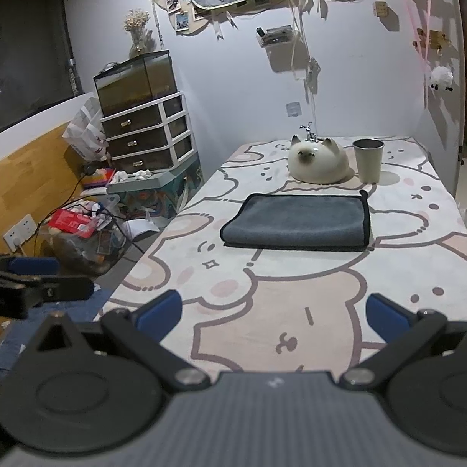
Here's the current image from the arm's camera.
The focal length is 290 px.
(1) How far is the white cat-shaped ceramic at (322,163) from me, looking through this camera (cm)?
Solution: About 72.0 cm from the camera.
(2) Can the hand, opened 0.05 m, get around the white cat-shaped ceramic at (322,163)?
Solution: nope
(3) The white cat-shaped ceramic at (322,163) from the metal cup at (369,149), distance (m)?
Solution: The distance is about 0.129 m.
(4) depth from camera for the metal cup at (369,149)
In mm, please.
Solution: 652 mm or so.
